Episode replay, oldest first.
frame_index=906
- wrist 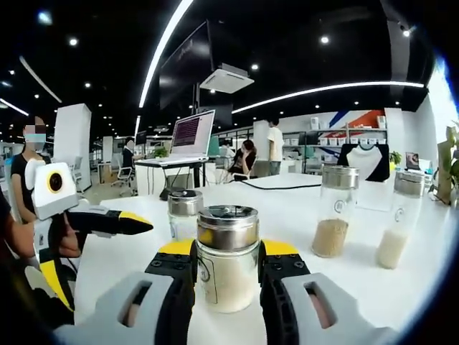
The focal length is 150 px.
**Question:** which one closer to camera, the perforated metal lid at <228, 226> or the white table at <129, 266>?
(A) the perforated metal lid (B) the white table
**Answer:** (A) the perforated metal lid

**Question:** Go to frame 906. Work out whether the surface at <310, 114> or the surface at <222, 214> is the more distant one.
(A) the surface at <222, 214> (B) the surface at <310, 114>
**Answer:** (B) the surface at <310, 114>

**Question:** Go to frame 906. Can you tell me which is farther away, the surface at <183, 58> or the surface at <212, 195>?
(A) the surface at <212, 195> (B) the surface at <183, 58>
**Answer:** (B) the surface at <183, 58>

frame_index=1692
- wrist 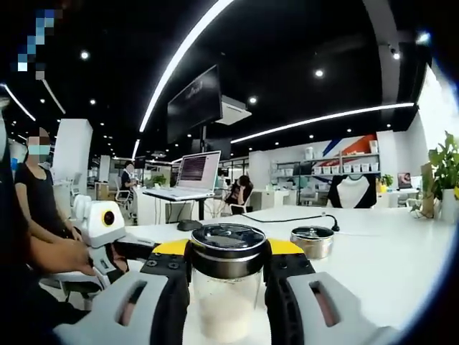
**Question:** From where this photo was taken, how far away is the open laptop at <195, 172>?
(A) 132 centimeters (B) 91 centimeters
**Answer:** (B) 91 centimeters

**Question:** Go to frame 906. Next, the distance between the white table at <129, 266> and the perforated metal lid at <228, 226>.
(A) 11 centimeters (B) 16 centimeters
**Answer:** (B) 16 centimeters

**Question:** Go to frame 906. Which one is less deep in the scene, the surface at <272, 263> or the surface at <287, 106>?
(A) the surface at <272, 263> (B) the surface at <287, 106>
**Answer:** (A) the surface at <272, 263>

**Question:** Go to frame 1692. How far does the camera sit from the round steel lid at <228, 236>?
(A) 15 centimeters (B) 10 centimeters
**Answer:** (B) 10 centimeters

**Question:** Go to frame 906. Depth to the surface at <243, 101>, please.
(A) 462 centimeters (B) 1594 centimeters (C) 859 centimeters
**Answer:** (A) 462 centimeters

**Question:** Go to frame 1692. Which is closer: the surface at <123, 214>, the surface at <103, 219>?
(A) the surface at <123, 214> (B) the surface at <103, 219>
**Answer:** (B) the surface at <103, 219>

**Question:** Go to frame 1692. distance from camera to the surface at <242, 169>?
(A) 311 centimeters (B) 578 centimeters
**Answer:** (B) 578 centimeters

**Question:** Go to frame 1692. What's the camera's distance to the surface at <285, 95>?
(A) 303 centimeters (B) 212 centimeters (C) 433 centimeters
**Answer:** (A) 303 centimeters

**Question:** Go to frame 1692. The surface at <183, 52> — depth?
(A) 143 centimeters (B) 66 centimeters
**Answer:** (A) 143 centimeters

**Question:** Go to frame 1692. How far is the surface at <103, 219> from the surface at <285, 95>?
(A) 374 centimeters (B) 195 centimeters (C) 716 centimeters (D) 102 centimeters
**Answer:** (A) 374 centimeters

